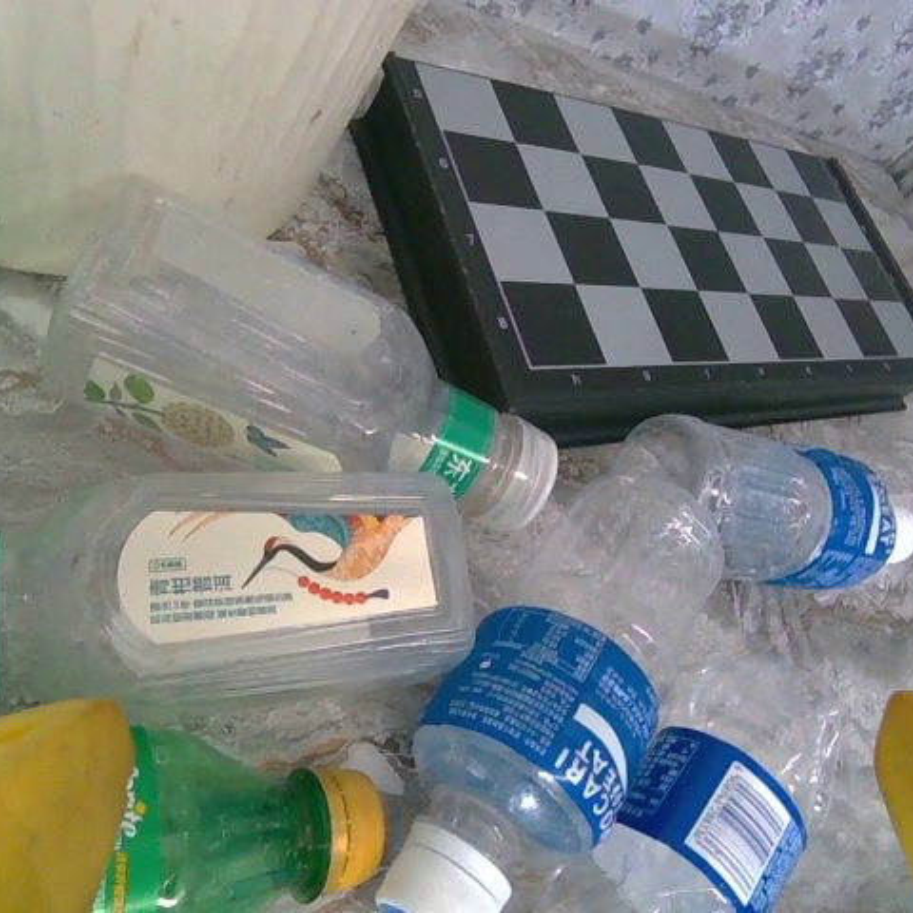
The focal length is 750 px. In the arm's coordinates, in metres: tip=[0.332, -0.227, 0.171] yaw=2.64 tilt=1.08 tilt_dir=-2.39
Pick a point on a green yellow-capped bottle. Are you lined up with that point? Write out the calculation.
Green yellow-capped bottle: at (223, 845)
Spot straight below the gripper: (263, 820)
Error right in the image ≈ -0.011 m
Error up in the image ≈ -0.006 m
Image right, in the arm's axes = (cos(yaw), sin(yaw)) = (cos(2.64), sin(2.64)) = (-0.877, 0.481)
Image up, in the arm's axes = (-sin(yaw), cos(yaw)) = (-0.481, -0.877)
Move = error right · image right + error up · image up = -0.011 · (-0.877, 0.481) + (-0.006) · (-0.481, -0.877) = (0.013, 0.000) m
New position = tip + move = (0.332, -0.227) + (0.013, 0.000) = (0.345, -0.227) m
Length of the move = √(0.013² + 0.000²) = 0.013 m
Lined up (within 0.02 m)? 0.013 < 0.02, so yes
